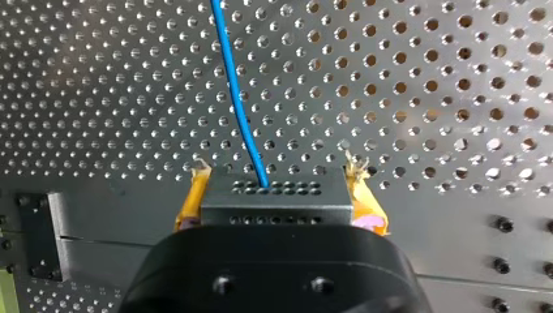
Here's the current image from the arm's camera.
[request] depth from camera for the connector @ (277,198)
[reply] 4.2in.
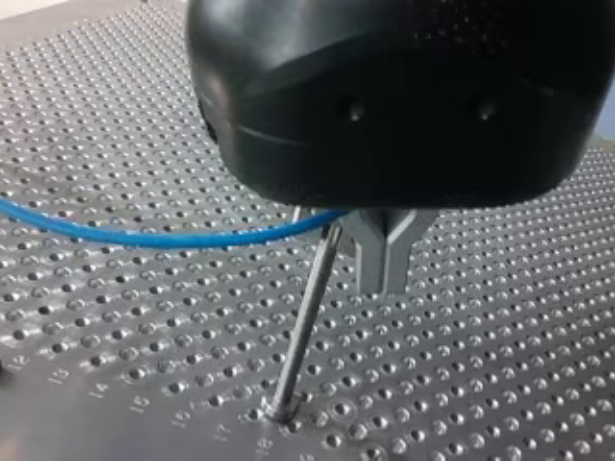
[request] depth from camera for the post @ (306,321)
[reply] 10.0in.
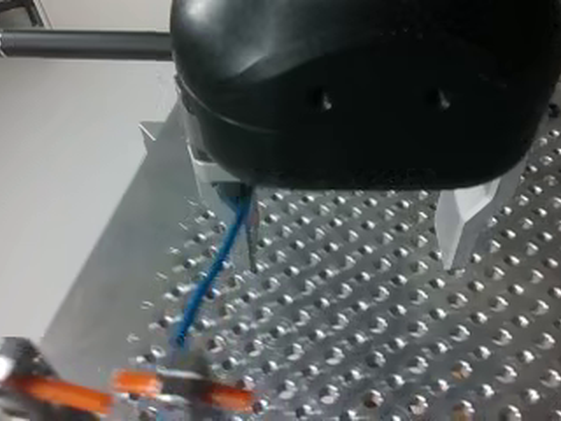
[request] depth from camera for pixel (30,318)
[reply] 46.5in.
